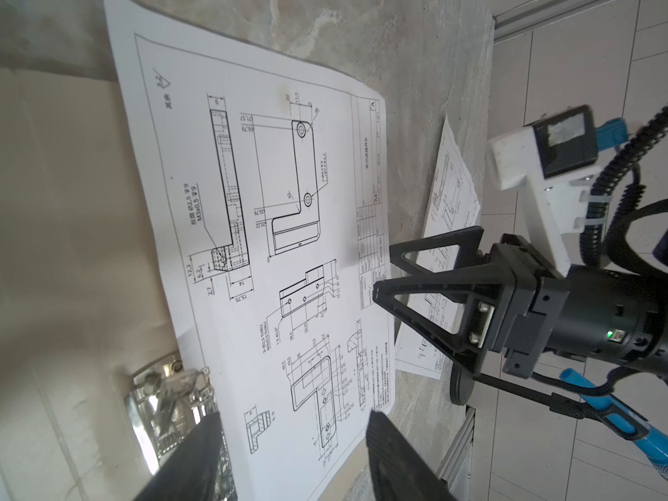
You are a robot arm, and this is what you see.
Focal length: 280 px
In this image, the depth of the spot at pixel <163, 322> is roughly 11.4 centimetres.
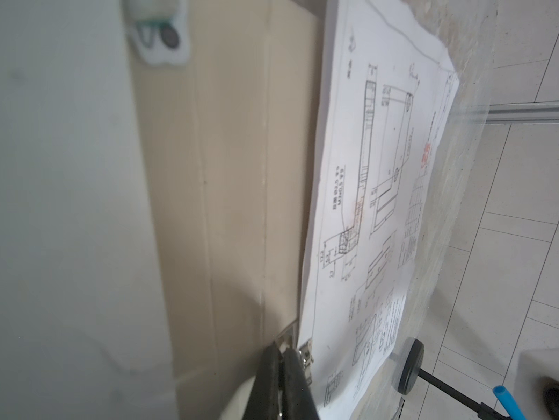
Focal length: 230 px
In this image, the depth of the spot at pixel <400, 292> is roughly 26.4 centimetres.
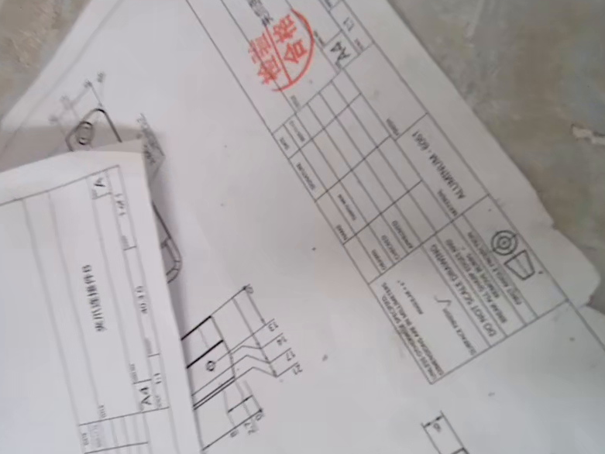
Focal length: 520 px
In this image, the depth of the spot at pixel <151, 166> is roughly 18.5 centimetres.
